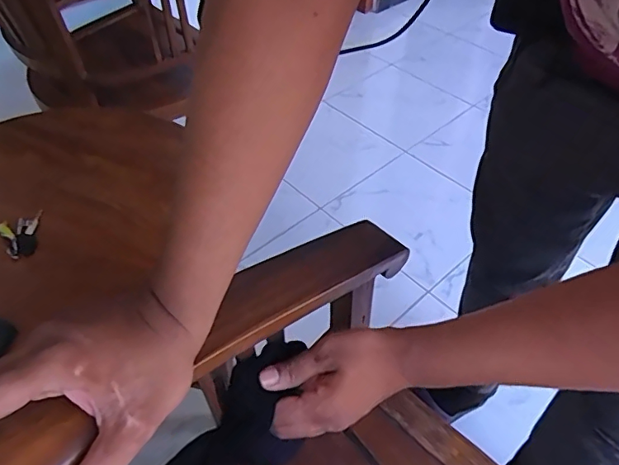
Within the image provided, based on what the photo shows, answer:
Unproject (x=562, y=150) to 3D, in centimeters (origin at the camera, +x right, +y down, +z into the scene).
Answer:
(28.4, -9.3, 56.9)

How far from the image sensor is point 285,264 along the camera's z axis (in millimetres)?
488

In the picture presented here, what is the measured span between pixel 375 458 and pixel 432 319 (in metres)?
0.698

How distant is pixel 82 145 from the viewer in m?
0.728

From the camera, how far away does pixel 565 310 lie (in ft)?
1.287

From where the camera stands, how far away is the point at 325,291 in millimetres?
472

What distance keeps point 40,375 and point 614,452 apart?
69.2 cm

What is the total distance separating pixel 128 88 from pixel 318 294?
2.535ft

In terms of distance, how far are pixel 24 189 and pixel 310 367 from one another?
1.560ft

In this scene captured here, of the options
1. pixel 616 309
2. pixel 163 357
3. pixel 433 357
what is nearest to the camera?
pixel 163 357

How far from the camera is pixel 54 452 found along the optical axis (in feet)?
0.997

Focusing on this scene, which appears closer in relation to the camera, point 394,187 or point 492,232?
point 492,232

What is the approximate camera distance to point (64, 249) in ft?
1.988

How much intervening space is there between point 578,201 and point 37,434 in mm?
616

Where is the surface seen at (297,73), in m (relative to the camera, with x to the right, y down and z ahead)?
(-0.008, -0.099, 0.301)

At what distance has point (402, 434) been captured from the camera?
65.2cm

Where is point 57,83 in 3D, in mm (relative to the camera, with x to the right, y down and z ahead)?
(-628, -372, 1176)

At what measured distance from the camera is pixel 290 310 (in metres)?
0.443

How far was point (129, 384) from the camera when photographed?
12.17 inches

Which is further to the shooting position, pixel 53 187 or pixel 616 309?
pixel 53 187

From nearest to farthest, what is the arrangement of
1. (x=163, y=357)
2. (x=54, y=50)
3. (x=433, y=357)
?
1. (x=163, y=357)
2. (x=433, y=357)
3. (x=54, y=50)

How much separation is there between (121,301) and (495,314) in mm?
296

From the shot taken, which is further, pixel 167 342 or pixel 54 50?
pixel 54 50
